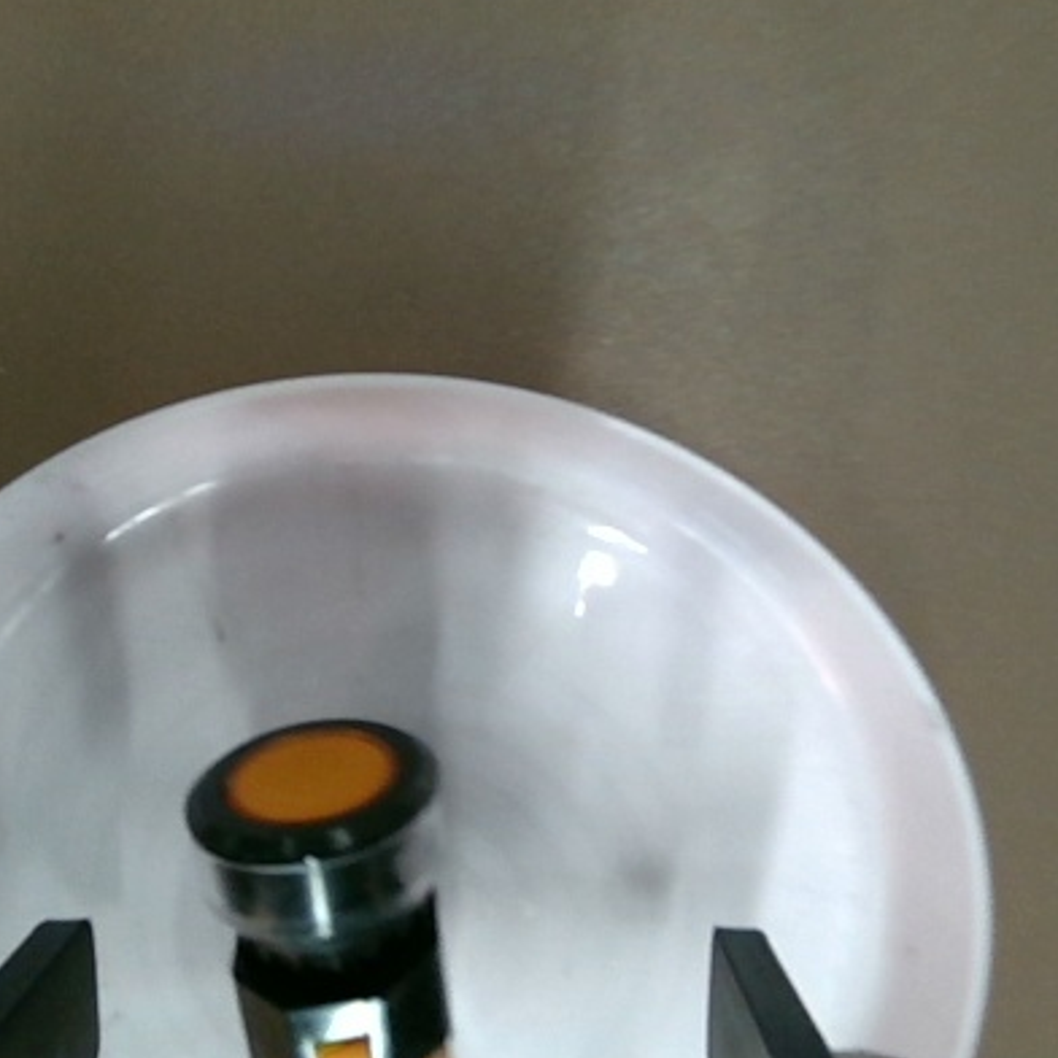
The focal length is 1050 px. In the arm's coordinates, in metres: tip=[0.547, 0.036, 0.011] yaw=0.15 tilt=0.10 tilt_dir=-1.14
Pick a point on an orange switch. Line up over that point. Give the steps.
Orange switch: pixel (319, 945)
Where the gripper would land: (412, 953)
Offset right in the picture: about -0.012 m
Offset up in the picture: about 0.017 m
Picture right, in the arm's axes = (cos(yaw), sin(yaw)) = (cos(0.15), sin(0.15)) = (0.989, 0.149)
Picture up, in the arm's axes = (-sin(yaw), cos(yaw)) = (-0.149, 0.989)
Move = offset right * picture right + offset up * picture up = -0.012 * (0.989, 0.149) + 0.017 * (-0.149, 0.989) = (-0.014, 0.015) m
New position = tip + move = (0.547, 0.036) + (-0.014, 0.015) = (0.533, 0.051) m
Distance to move = sqrt((-0.014)^2 + 0.015^2) = 0.021 m
Lined up already (within 0.02 m)? 0.021 >= 0.02, so no
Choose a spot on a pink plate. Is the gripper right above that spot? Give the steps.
Pink plate: pixel (692, 678)
Where the gripper would land: (412, 953)
Offset right in the picture: about 0.045 m
Offset up in the picture: about 0.042 m
Picture right, in the arm's axes = (cos(yaw), sin(yaw)) = (cos(0.15), sin(0.15)) = (0.989, 0.149)
Picture up, in the arm's axes = (-sin(yaw), cos(yaw)) = (-0.149, 0.989)
Move = offset right * picture right + offset up * picture up = 0.045 * (0.989, 0.149) + 0.042 * (-0.149, 0.989) = (0.038, 0.048) m
New position = tip + move = (0.547, 0.036) + (0.038, 0.048) = (0.585, 0.084) m
Distance to move = sqrt(0.038^2 + 0.048^2) = 0.061 m
Lined up (within 0.02 m)? 0.061 >= 0.02, so no
